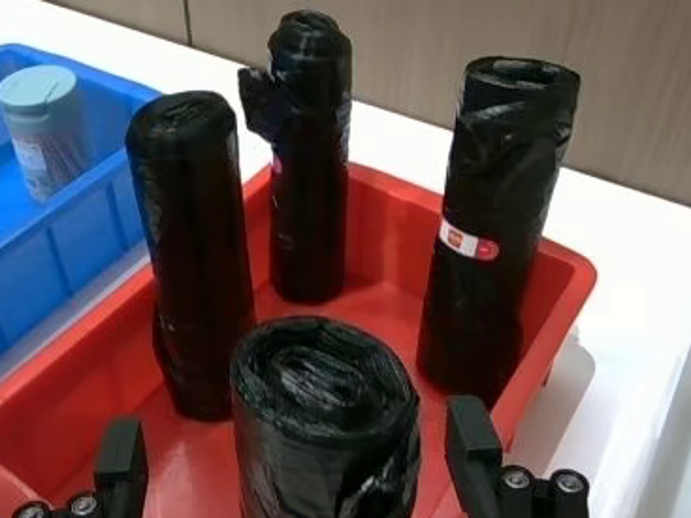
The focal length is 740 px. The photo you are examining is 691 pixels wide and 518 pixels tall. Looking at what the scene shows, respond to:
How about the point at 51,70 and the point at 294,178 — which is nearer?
the point at 294,178

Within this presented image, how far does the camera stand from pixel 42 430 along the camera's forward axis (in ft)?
1.019

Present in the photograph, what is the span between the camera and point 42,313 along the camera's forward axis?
0.405m

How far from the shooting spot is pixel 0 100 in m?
0.426

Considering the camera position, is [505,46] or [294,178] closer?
[294,178]

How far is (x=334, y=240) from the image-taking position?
0.399 meters

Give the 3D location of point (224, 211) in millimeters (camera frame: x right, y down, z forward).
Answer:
(-48, -19, 289)

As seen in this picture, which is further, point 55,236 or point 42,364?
point 55,236

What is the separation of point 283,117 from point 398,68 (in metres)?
0.238

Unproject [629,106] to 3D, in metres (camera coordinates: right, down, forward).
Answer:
(0.181, -0.098, 0.485)

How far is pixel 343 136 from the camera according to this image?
0.358m

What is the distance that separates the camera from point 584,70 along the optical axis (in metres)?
0.484

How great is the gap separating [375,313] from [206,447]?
0.121 meters

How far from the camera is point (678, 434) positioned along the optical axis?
0.370m

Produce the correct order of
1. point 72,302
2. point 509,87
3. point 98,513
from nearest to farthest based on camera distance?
1. point 98,513
2. point 509,87
3. point 72,302

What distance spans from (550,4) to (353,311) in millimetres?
232

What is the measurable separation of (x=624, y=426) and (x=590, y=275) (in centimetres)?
8.2

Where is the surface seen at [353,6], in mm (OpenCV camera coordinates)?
(6, -188, 542)

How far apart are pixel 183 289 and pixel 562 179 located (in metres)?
0.315

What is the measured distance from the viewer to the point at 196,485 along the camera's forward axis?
1.118ft

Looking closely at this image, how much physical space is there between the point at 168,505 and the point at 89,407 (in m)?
0.056

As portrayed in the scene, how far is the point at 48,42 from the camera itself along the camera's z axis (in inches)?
25.69

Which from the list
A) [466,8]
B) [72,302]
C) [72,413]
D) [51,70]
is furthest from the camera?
[466,8]
